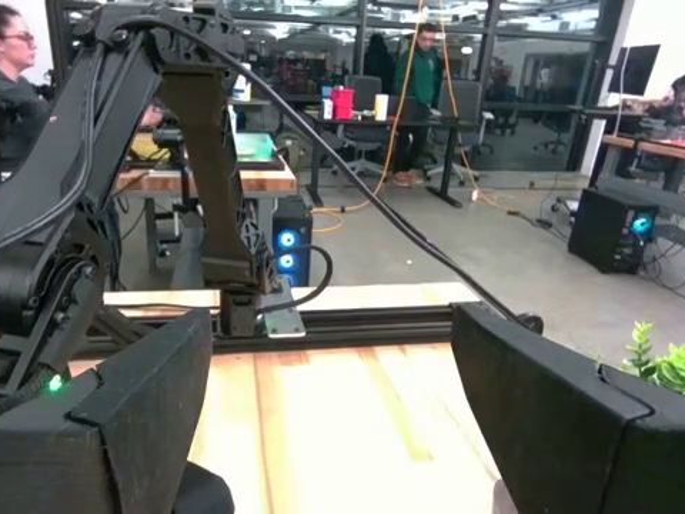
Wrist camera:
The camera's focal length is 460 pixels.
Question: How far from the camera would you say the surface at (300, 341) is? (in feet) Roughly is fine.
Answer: 2ft.

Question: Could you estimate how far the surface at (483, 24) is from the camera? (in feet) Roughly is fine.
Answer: 14ft.

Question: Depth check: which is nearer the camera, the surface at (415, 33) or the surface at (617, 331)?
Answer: The surface at (617, 331).

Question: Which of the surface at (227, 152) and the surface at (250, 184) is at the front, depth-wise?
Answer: The surface at (227, 152).

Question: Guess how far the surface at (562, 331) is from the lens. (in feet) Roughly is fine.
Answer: 8ft.

